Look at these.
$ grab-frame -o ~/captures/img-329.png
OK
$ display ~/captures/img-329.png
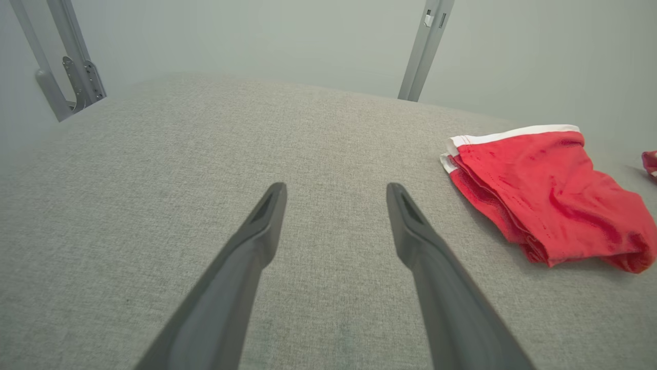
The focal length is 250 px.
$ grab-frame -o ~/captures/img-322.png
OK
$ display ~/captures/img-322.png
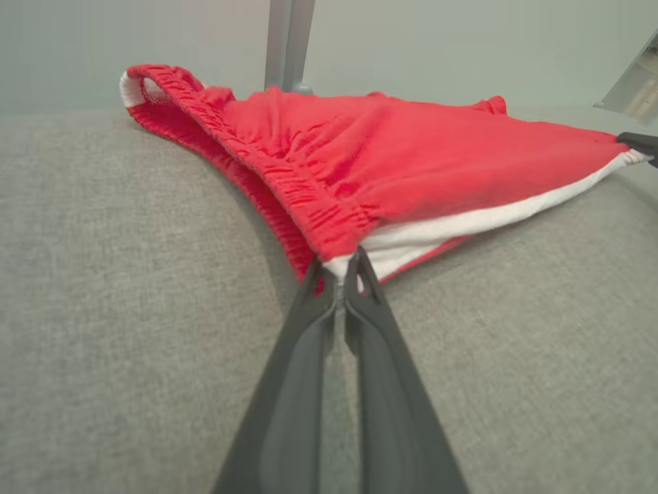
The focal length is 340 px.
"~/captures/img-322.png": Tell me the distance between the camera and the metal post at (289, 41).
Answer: ~496 mm
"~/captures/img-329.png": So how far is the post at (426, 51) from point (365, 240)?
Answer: ~685 mm
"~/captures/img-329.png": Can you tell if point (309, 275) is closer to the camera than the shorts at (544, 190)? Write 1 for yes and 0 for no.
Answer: 1
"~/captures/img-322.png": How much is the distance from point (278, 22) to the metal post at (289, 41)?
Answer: ~37 mm
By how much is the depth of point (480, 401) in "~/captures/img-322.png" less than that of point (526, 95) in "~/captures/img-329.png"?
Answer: 633 mm
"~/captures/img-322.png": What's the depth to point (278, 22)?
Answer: ~462 mm
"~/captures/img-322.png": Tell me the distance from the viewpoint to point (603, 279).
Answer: ~177 mm
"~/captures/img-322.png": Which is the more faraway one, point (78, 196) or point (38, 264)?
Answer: Point (78, 196)
